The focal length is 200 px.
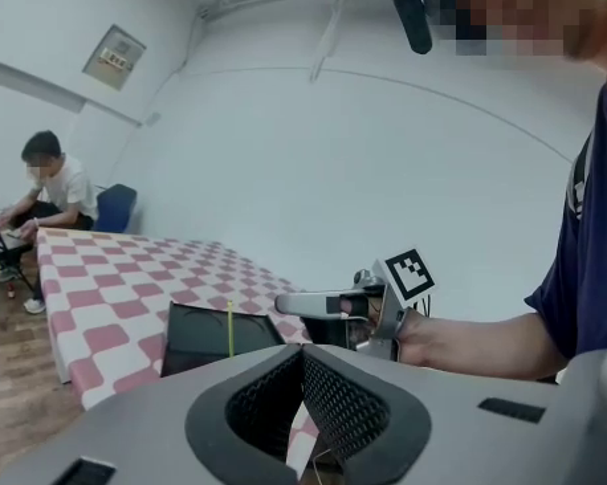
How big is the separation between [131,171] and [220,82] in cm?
138.2

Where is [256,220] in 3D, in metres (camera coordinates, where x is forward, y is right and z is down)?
(1.213, -0.291, -0.136)

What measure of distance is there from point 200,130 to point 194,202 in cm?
62.6

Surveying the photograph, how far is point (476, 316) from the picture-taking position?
0.811 meters

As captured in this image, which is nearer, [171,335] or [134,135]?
[171,335]

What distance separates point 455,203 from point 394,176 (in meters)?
0.346

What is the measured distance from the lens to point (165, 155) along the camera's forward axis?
5.115 ft

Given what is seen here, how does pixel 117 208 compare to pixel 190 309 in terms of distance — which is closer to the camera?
pixel 190 309

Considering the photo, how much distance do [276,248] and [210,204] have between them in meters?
0.616

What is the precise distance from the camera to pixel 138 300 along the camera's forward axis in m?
0.420

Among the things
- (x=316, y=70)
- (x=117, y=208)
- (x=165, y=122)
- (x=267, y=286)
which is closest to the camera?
(x=267, y=286)

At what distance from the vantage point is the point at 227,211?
4.221ft

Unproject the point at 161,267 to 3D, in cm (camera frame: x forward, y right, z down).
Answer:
(64.0, -52.3, 9.0)

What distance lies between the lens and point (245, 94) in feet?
4.282

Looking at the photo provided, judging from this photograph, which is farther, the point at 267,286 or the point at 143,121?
the point at 143,121

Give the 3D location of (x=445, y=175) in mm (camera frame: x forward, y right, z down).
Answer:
(891, 743, -349)

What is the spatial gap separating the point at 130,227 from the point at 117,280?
181.7 centimetres

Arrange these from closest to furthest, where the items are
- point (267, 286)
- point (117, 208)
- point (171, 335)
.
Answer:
1. point (171, 335)
2. point (267, 286)
3. point (117, 208)

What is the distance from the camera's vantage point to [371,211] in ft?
3.303

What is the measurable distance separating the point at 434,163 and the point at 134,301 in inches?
53.18

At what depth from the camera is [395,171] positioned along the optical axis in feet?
3.192

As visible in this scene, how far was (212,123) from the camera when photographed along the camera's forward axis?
1387 millimetres

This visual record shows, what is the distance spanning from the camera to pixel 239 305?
644 mm
